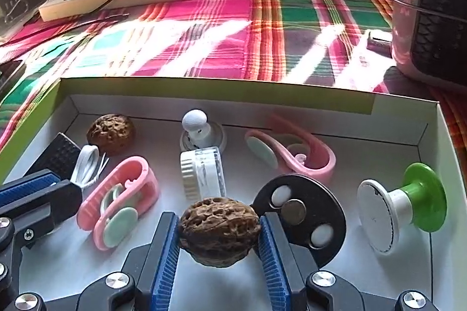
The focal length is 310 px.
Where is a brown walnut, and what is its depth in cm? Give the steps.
Position in the image: (221, 234)
Opposite edges: (178, 232), (259, 232)
Size in pixels = 259 - 178 = 81 px
Actual size ≈ 3.0 cm
Depth = focal length × actual size / size in pixels = 310 × 3.0 / 81 = 11.5 cm
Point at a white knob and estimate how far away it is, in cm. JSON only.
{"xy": [198, 129], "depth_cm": 15.1}
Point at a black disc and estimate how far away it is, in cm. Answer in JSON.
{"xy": [318, 208], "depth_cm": 11.7}
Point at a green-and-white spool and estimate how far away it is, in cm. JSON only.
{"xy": [403, 208], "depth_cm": 10.7}
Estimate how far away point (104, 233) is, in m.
0.136
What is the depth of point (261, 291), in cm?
12.2
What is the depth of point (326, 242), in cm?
11.1
